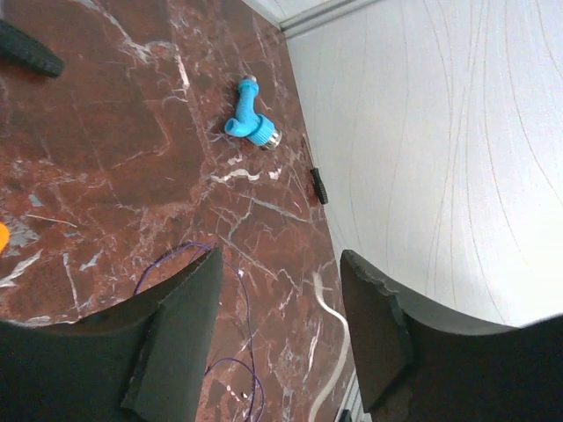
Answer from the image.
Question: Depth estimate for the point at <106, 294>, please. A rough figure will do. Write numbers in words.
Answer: Twenty-four centimetres

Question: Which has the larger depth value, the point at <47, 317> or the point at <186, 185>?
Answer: The point at <186, 185>

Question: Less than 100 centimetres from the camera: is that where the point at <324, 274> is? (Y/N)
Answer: Y

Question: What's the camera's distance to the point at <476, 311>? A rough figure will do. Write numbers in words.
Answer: Sixty-nine centimetres

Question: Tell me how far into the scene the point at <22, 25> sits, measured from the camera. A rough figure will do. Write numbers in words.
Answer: Twenty-two centimetres

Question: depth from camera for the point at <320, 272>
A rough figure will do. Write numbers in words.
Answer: Sixty-three centimetres

